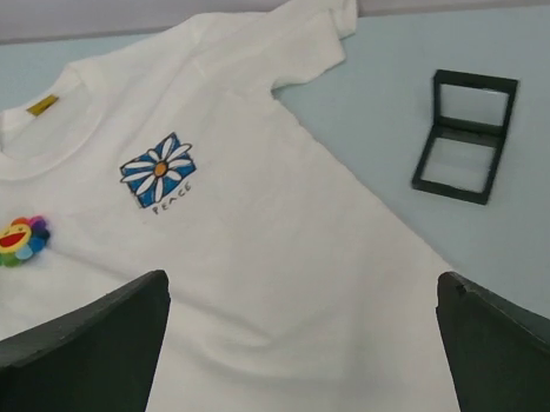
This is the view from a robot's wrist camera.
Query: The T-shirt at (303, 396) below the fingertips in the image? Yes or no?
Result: yes
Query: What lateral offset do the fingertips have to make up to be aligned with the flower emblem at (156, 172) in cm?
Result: 16.2 to the left
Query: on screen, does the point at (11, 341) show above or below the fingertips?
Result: below
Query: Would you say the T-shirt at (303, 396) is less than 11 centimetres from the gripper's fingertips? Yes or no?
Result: no
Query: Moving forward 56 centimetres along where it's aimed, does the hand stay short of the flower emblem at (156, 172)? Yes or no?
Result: no
